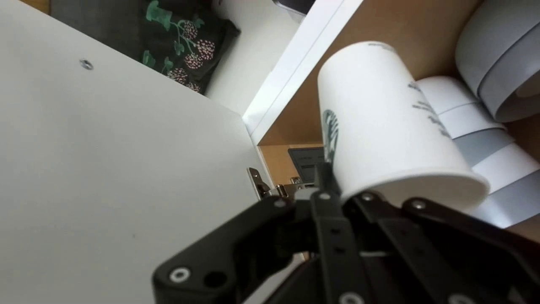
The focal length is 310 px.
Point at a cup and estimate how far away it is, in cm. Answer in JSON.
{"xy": [388, 122], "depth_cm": 14.0}
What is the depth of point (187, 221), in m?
0.223
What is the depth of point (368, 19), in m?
0.286
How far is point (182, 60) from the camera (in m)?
1.135
